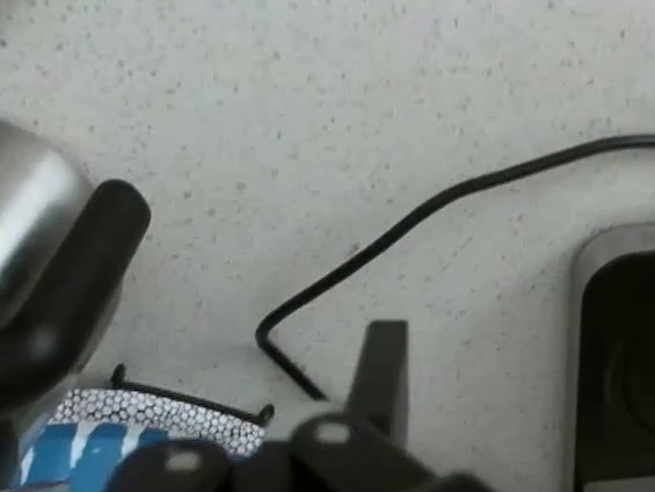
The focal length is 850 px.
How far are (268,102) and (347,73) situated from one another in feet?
0.137

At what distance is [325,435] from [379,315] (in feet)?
1.238

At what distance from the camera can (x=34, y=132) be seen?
0.445 meters

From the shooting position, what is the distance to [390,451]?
0.113 meters

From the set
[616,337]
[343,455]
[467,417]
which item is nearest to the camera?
[343,455]

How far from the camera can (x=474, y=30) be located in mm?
401

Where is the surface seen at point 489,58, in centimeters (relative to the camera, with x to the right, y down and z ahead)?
(7.9, -9.1, 40.8)

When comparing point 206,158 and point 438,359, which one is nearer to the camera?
point 206,158

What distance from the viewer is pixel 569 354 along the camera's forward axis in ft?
1.587

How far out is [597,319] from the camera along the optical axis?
0.436 metres

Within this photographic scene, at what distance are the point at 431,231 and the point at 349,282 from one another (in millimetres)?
57

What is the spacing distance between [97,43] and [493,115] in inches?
7.46

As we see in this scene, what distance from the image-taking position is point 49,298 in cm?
33.1

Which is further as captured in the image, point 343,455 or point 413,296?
point 413,296

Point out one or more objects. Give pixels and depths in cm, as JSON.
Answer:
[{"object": "counter", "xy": [525, 22], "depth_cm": 39.7}]

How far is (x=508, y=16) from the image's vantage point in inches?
15.61

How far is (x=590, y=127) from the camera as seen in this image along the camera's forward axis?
1.386ft

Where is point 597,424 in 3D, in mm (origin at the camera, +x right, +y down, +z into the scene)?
(156, 104, 475)
